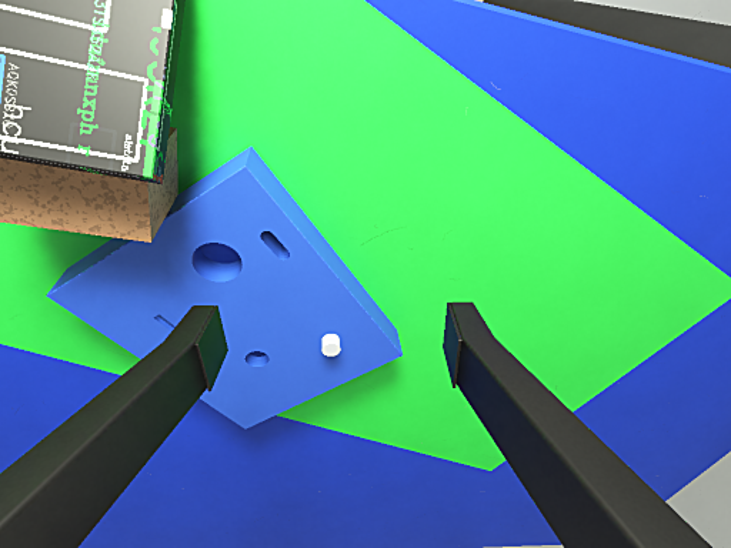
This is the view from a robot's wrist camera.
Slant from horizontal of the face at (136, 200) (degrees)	0
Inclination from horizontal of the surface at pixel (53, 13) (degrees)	34
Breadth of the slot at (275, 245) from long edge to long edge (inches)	0.3
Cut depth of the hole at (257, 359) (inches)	0.4
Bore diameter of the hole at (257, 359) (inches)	0.6
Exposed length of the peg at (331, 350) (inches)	0.3
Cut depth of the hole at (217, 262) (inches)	0.7
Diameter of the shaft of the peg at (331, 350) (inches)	0.4
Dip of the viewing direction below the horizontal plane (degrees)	52
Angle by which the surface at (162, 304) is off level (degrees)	0
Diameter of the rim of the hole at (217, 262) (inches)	1.0
